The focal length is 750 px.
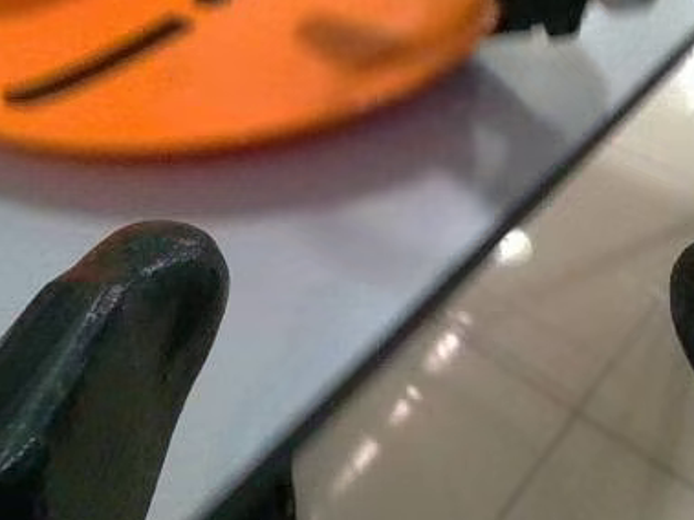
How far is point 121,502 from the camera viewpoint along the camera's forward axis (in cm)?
7.7

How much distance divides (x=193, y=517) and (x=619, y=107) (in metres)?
0.195

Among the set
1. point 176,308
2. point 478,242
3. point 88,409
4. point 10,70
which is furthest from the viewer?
point 10,70

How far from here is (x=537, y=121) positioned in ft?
0.827

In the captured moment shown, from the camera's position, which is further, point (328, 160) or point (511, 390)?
point (511, 390)

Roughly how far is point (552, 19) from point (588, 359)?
2.467 ft

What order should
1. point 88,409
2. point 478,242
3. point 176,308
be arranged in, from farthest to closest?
point 478,242, point 176,308, point 88,409

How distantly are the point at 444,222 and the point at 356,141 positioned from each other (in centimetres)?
4.6

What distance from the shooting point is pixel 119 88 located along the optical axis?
27.2cm

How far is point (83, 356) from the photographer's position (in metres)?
0.067

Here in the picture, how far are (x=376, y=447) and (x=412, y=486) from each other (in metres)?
0.059

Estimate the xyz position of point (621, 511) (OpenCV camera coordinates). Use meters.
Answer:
(0.306, 0.279, 0.839)

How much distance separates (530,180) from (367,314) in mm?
72

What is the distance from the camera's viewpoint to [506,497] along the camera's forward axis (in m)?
0.851

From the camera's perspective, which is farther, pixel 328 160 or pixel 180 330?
pixel 328 160

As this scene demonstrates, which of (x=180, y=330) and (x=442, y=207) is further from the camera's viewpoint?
(x=442, y=207)

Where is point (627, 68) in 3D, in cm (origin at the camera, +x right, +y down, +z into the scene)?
(10.8, -7.3, 27.7)

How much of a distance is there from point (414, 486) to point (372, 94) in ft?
2.249

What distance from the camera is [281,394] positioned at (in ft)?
0.603

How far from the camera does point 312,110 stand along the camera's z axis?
0.251 metres

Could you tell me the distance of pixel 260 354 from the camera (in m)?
0.192

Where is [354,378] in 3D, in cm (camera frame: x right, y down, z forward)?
(0.2, 3.0, 19.1)

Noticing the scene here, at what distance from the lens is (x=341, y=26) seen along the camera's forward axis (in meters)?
0.298
